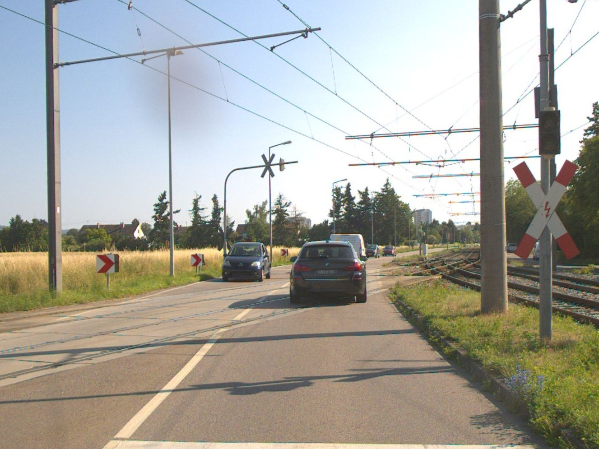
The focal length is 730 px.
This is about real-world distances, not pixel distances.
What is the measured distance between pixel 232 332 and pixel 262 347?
1477 mm

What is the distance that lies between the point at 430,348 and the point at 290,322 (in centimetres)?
347

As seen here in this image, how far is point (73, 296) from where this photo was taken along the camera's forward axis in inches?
732

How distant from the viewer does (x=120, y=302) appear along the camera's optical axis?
18.9 metres

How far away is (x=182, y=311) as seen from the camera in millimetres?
15712

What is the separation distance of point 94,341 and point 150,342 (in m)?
0.89

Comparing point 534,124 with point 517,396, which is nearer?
point 517,396

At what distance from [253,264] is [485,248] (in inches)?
676

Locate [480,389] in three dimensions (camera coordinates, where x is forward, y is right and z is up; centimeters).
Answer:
(728, 182, -158)

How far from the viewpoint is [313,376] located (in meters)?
8.00

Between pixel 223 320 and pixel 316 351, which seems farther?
pixel 223 320

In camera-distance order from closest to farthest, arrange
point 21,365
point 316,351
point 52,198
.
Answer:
point 21,365, point 316,351, point 52,198

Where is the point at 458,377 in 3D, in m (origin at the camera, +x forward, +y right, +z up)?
(8.07, 1.77, -1.62)

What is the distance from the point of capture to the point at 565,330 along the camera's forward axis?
33.5ft

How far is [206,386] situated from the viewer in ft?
24.6

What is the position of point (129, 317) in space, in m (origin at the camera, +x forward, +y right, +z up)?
(14.38, -3.35, -1.74)

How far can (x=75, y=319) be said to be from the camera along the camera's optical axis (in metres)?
14.2

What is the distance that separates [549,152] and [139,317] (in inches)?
1194

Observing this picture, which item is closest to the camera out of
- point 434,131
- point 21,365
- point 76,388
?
point 76,388

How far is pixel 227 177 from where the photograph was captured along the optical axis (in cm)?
3951

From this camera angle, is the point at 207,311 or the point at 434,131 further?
the point at 434,131

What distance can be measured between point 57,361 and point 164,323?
442 cm

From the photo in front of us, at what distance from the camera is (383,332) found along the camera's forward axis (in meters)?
11.8
